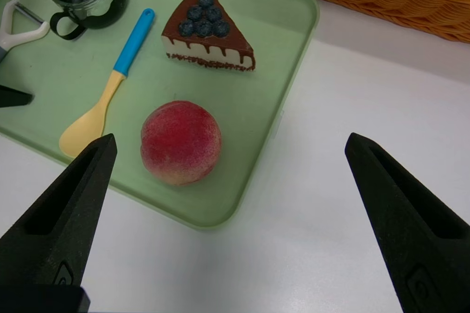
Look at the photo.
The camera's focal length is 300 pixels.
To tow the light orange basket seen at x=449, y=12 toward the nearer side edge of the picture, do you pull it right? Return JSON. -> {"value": "yes"}
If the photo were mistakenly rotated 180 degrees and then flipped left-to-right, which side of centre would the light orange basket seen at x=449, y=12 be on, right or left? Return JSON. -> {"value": "right"}
